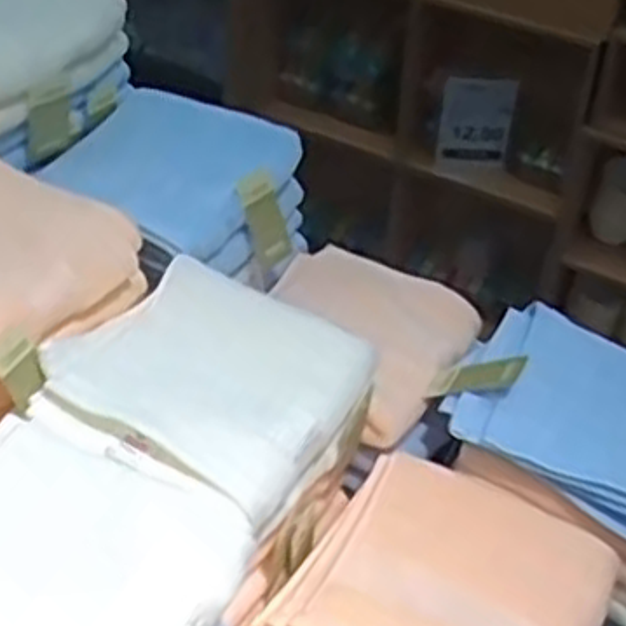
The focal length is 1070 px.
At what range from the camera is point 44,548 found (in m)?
0.61

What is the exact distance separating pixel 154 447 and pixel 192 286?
161 millimetres

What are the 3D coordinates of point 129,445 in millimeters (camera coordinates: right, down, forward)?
(-109, 78, 641)

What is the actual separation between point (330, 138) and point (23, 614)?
188.5 cm

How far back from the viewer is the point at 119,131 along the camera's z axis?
924mm

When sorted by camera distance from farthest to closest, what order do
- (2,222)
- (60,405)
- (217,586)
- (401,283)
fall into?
(401,283), (2,222), (60,405), (217,586)

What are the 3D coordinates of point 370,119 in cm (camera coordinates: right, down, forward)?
(12.6, -42.3, 230.3)

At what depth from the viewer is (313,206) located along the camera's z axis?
262.3 cm

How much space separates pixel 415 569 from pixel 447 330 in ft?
0.79

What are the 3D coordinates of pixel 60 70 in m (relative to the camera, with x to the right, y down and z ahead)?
(-0.208, -0.199, 0.862)

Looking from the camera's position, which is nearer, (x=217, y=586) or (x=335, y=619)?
(x=217, y=586)

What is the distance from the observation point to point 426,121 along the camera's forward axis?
2241 mm

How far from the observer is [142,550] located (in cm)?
60.6

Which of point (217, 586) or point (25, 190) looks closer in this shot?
point (217, 586)

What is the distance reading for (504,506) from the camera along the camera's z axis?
0.76m

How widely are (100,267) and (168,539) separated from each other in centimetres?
21.0

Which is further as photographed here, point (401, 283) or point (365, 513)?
point (401, 283)

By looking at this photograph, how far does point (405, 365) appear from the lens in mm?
851

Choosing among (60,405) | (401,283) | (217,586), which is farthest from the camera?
(401,283)

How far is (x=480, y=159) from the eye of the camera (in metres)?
2.25

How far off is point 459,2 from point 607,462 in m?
1.42

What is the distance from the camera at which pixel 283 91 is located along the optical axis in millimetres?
2525

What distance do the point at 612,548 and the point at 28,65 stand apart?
0.57 m
